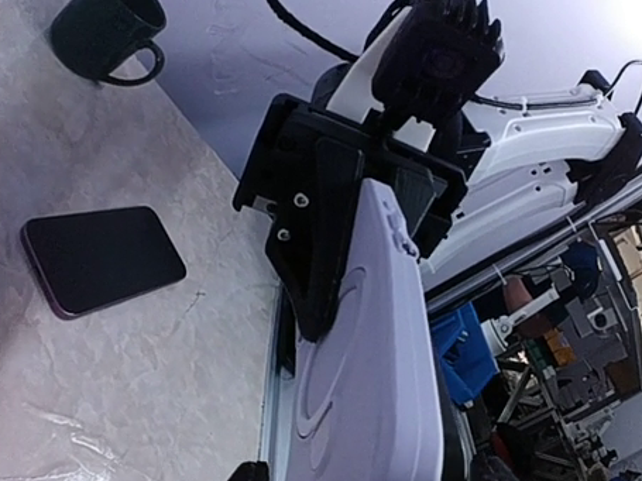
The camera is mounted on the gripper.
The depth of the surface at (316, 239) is 0.189 meters.
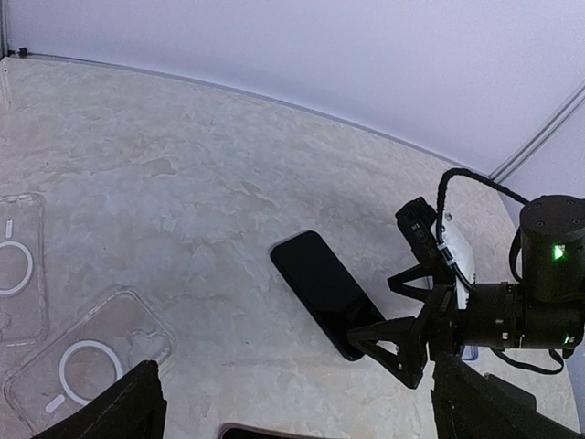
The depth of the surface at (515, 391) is 0.359 meters.
